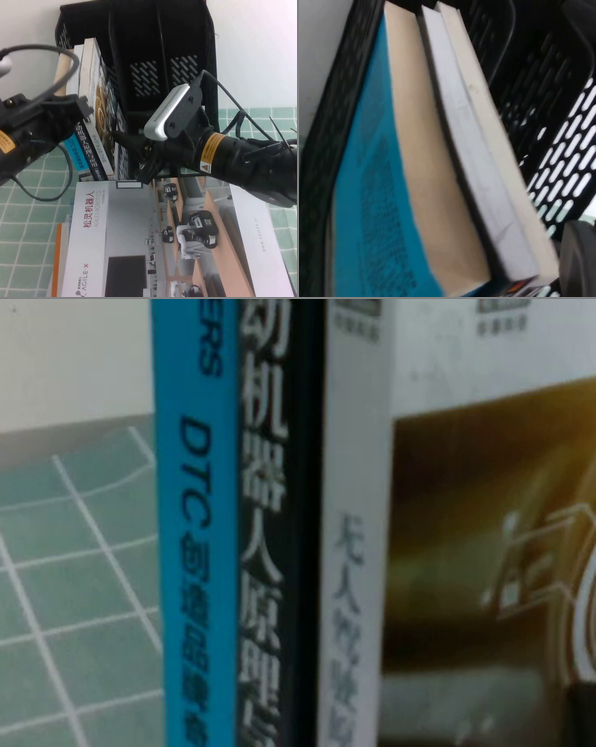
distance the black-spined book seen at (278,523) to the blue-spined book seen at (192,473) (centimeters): 2.1
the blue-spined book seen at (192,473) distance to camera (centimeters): 13.6
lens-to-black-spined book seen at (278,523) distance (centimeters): 12.1
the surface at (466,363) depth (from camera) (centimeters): 10.6
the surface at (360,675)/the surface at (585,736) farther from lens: surface at (360,675)
